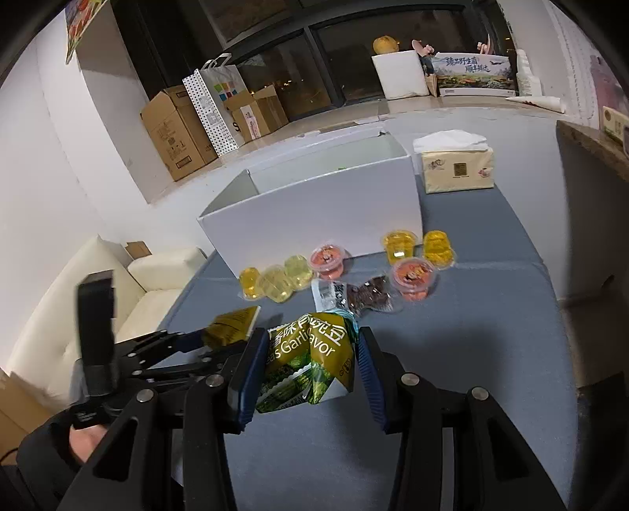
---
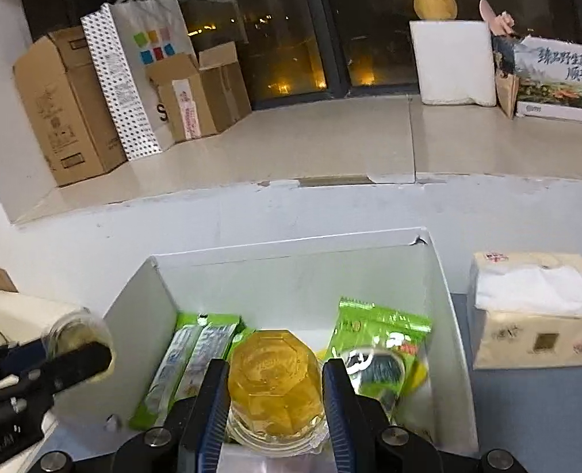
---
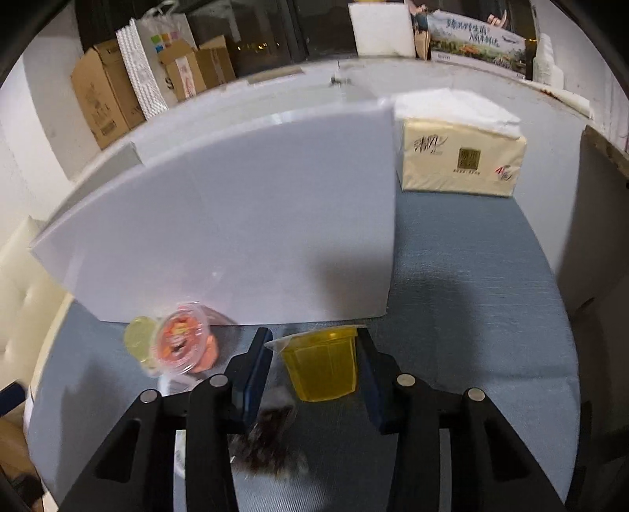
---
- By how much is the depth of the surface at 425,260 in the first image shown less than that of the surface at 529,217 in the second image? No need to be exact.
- 0.12m
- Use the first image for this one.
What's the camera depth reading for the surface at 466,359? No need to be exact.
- 0.17m
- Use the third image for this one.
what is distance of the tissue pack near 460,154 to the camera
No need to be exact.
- 0.17m
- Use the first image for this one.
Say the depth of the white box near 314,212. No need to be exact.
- 0.27m
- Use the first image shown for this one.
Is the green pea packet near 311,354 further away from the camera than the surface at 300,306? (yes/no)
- no
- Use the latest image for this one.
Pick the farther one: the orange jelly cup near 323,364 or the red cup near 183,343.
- the red cup
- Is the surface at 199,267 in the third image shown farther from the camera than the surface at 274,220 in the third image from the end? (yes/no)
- no
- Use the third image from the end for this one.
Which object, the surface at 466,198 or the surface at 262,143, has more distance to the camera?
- the surface at 262,143
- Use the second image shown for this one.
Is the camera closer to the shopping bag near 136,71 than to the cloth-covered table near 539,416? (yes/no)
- no
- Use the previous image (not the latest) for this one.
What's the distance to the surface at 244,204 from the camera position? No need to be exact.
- 0.46m
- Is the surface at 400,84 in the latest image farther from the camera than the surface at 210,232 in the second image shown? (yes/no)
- no
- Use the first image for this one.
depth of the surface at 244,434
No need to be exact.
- 0.18m
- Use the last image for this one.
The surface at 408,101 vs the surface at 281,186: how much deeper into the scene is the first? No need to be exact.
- 0.08m
